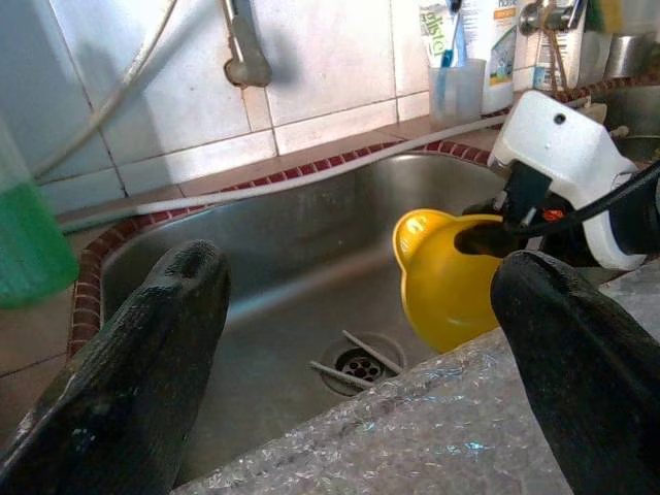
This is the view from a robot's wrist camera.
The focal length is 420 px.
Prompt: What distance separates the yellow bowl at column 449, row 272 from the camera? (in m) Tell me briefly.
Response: 0.284 m from the camera.

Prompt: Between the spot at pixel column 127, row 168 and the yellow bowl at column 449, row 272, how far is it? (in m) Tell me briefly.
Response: I get 0.376 m.

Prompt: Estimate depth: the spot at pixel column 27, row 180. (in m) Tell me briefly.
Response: Looks like 0.283 m.

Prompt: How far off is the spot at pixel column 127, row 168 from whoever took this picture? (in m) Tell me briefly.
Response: It's roughly 0.464 m from the lens.

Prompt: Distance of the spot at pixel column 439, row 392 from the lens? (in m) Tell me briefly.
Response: The camera is 0.167 m from the spot at pixel column 439, row 392.

